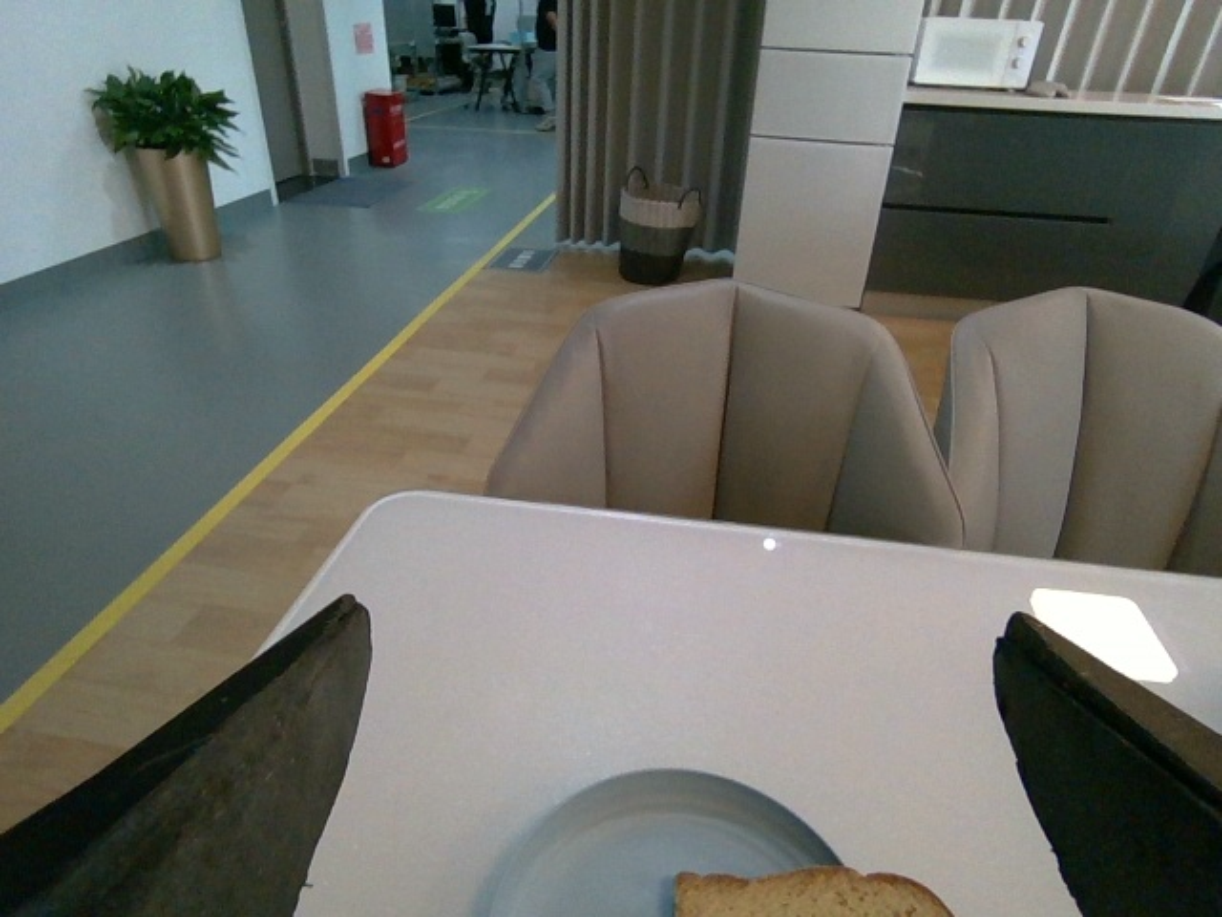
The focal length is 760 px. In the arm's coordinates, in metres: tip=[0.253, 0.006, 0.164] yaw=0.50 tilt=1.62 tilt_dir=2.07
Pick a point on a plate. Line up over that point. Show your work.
Plate: pixel (600, 851)
Spot straight below the gripper: below the image
Offset right in the image ≈ -0.002 m
Offset up in the image ≈ 0.205 m
Image right, in the arm's axes = (cos(yaw), sin(yaw)) = (cos(0.50), sin(0.50)) = (0.878, 0.479)
Image up, in the arm's axes = (-sin(yaw), cos(yaw)) = (-0.479, 0.878)
Move = offset right × image right + offset up × image up = -0.002 × (0.878, 0.479) + 0.205 × (-0.479, 0.878) = (-0.100, 0.179) m
New position = tip + move = (0.253, 0.006) + (-0.100, 0.179) = (0.153, 0.185) m
Length of the move = √((-0.100)² + 0.179²) = 0.205 m
Lined up to begin with (within 0.02 m)? 0.205 ≥ 0.02, so no
